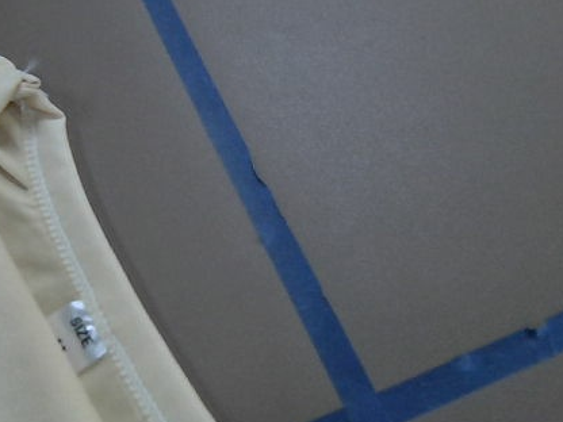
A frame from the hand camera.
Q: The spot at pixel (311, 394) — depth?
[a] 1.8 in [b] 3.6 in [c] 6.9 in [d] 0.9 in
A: c
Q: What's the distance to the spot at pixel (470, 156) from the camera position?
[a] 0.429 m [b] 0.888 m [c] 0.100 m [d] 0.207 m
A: d
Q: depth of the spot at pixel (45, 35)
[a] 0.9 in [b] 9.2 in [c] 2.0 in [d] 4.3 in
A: b
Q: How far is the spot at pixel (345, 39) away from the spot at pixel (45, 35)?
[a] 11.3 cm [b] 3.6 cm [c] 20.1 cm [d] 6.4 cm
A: a
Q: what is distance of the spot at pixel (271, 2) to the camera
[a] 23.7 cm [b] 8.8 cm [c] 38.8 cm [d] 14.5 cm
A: a
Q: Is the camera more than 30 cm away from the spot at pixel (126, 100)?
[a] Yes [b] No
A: b
